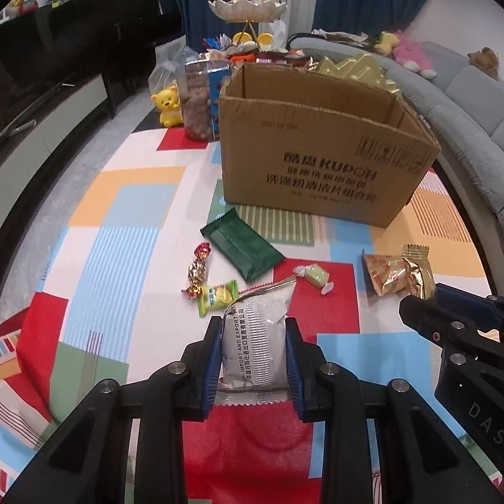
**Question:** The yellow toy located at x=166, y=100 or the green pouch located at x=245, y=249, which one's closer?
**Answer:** The green pouch.

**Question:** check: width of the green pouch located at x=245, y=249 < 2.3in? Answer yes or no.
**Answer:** yes

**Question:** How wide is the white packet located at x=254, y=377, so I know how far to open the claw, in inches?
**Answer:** Roughly 1.1in.

